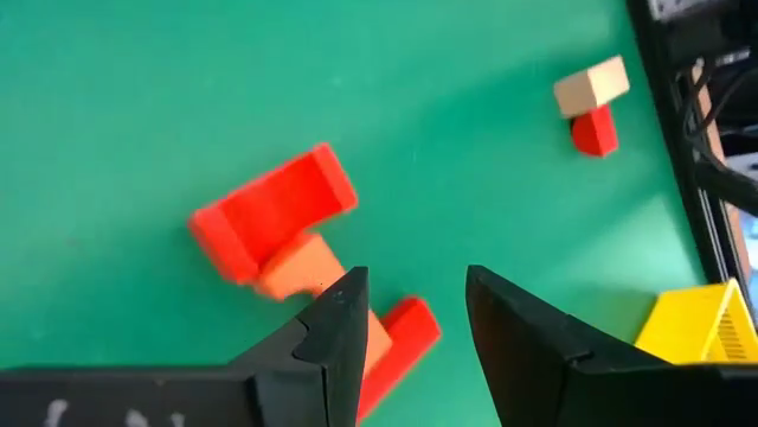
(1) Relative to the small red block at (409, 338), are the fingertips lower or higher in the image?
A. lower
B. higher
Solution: B
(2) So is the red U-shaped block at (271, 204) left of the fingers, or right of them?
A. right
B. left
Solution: B
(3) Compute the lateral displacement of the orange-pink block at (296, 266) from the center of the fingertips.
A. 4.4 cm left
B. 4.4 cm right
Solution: A
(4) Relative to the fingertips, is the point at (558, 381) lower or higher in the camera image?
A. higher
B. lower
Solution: B
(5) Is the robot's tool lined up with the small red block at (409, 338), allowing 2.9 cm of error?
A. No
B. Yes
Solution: A
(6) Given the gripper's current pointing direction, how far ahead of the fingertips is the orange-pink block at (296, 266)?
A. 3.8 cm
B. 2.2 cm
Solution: A
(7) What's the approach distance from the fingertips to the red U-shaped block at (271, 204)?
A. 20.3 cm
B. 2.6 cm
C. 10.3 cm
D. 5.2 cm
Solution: D
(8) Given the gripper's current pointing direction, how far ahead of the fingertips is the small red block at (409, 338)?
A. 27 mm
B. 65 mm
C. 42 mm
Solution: B
